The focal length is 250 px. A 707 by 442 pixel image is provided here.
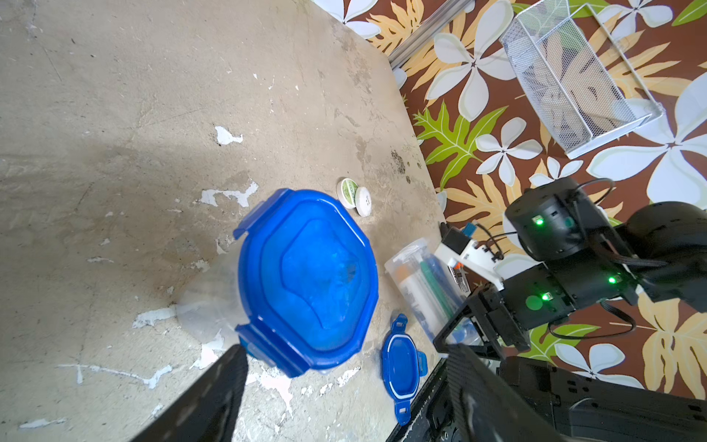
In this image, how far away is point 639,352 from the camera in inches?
19.66

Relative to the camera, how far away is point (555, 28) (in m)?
0.54

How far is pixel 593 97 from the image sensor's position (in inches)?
20.12

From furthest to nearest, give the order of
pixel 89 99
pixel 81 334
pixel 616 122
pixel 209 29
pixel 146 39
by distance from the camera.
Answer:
pixel 616 122 > pixel 209 29 > pixel 146 39 > pixel 89 99 > pixel 81 334

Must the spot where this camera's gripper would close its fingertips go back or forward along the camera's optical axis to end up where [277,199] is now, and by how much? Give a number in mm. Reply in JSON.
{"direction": "forward", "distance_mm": 26}

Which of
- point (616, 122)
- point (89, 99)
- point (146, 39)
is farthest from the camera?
point (616, 122)

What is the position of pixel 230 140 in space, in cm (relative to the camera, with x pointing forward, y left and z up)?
(27.8, 13.6, 8.2)

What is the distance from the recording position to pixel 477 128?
66.5 centimetres

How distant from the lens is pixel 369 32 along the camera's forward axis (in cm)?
66.9

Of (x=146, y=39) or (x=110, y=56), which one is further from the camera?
(x=146, y=39)

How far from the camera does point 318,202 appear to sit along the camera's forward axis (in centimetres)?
13.9

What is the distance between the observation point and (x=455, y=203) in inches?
28.29

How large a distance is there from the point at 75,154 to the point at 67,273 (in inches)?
3.26

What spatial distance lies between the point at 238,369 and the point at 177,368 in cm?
14.9

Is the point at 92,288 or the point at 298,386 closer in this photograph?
the point at 92,288

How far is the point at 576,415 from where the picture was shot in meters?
0.31

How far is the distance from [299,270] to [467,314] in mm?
281

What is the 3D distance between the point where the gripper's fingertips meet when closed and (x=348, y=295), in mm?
41

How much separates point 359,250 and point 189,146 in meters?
0.21

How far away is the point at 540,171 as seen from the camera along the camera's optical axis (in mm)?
581

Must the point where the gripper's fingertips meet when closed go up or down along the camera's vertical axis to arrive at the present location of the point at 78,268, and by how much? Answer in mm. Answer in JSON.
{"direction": "up", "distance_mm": 19}

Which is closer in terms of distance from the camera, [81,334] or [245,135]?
[81,334]

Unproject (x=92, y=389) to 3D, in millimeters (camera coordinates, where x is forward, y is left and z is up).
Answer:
(156, 164, -101)

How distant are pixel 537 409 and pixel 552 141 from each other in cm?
51.0

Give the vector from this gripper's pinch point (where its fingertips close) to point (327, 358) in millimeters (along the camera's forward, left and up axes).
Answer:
(17, 11, -9)

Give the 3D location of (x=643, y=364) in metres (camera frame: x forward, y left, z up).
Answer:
(0.496, -0.586, -0.274)

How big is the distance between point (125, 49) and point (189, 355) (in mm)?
262
